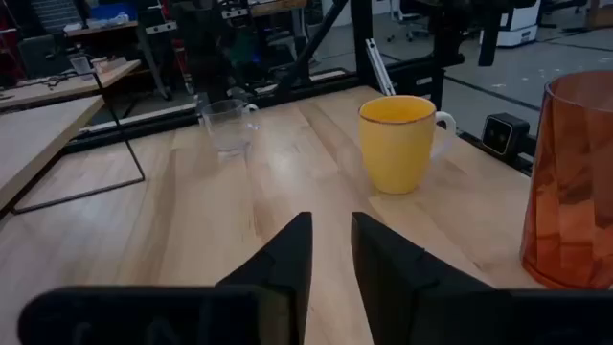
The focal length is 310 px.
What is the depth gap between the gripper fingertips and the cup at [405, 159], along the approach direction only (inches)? It's 9.7 inches.
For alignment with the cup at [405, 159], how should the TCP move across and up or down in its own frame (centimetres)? The alignment correction needed for the cup at [405, 159] in the end effector's frame is 10.0 centimetres to the right and 4.8 centimetres down.
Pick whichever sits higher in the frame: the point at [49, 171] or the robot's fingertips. In the frame, the point at [49, 171] appears higher than the robot's fingertips.
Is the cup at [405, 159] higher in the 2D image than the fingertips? Yes.
